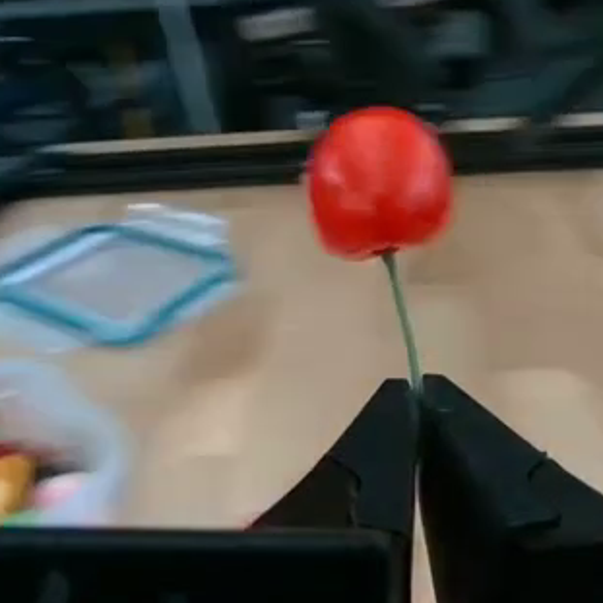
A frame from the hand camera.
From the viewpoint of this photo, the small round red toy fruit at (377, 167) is 9.3 centimetres away.
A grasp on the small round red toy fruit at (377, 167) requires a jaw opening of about 2.3 centimetres.
